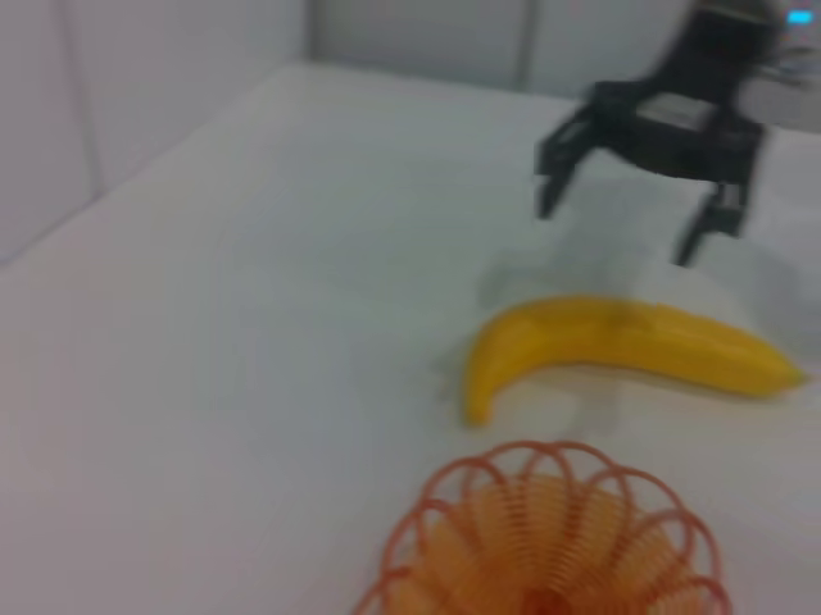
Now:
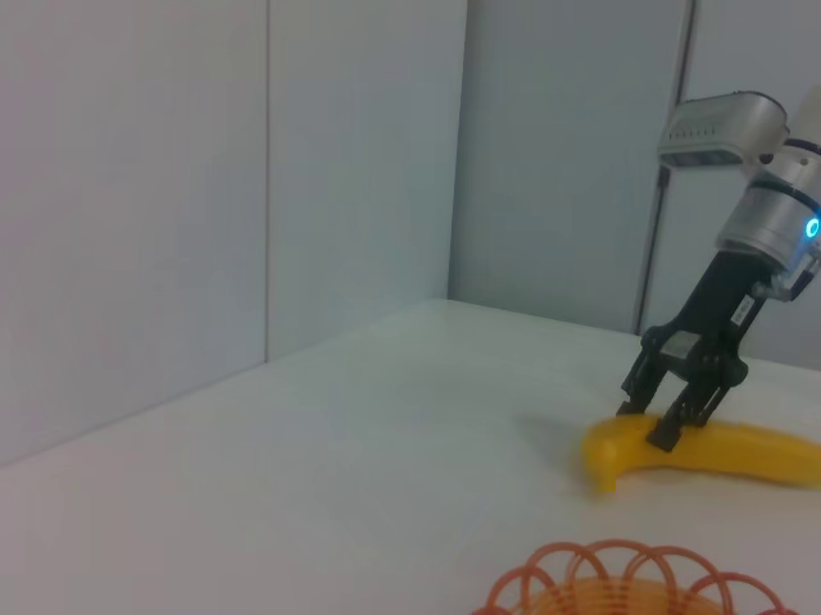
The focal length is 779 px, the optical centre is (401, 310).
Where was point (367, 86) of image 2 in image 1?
out of view
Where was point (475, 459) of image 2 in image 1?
[361, 299]
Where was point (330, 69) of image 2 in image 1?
out of view
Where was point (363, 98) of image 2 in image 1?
out of view
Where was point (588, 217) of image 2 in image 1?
out of view
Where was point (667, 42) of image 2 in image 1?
out of view
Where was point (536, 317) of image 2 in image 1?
[415, 74]
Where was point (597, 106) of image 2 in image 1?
out of view
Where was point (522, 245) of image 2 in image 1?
out of view
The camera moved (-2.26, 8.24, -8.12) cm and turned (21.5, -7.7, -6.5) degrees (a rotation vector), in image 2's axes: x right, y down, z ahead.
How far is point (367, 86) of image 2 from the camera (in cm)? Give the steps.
In image 1: out of view, so can't triangulate
Estimated depth: about 86.0 cm
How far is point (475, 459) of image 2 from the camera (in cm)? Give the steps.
In image 1: (361, 299)
Lens distortion: small
Without the rotation = (361, 299) rotated by (-21.5, 7.7, 6.5) degrees = (452, 606)
Disparity in y = 606 - 459 = 147 px
Pixels from centre = 606 - 310 = 296 px
Depth = (focal length * move down - pixels from centre * move ahead) / disparity = (779 * 8.24 - 296 * (-8.12)) / 147 = (6418.96 - (-2403.52)) / 147 = 8822.48 / 147 = 60.0 cm
